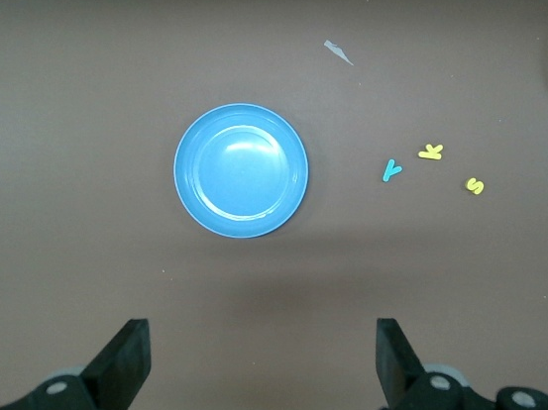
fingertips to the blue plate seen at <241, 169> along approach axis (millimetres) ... 422
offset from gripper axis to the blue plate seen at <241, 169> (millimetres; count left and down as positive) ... [62, -43]
